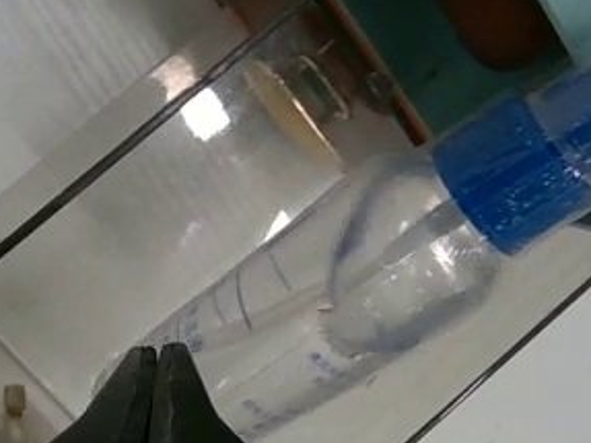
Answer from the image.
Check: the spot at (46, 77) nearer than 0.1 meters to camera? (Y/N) N
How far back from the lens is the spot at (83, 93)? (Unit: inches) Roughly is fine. The spot at (83, 93) sits about 10 inches away.
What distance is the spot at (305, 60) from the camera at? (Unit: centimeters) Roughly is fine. 23 centimeters.
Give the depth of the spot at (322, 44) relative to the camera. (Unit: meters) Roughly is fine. The spot at (322, 44) sits about 0.22 meters away.
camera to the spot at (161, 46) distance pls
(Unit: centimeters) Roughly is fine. Around 26 centimeters.
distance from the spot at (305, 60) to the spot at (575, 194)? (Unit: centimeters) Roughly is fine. Just about 12 centimeters.
